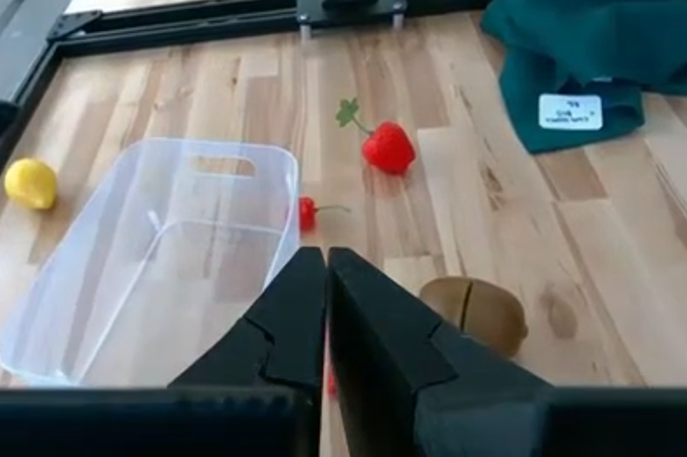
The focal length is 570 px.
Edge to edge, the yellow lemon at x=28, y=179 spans 1.8 inches.
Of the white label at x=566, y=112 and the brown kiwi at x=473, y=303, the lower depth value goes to the brown kiwi.
